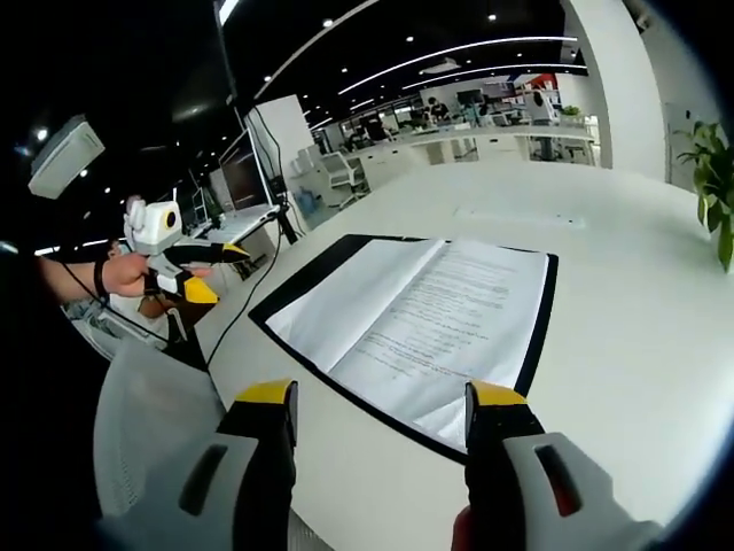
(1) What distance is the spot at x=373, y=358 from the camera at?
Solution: Roughly 10in from the viewpoint.
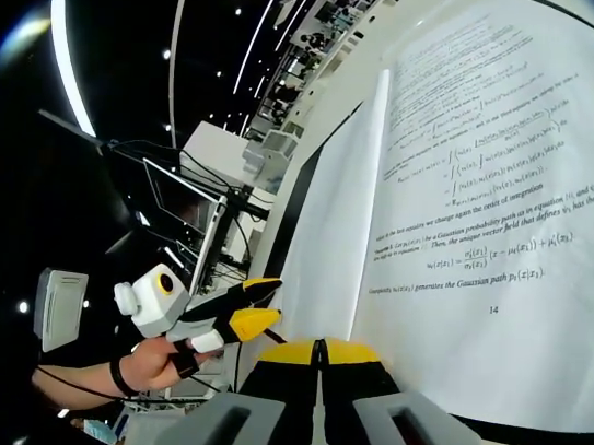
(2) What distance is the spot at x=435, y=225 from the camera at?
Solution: Roughly 3in from the viewpoint.
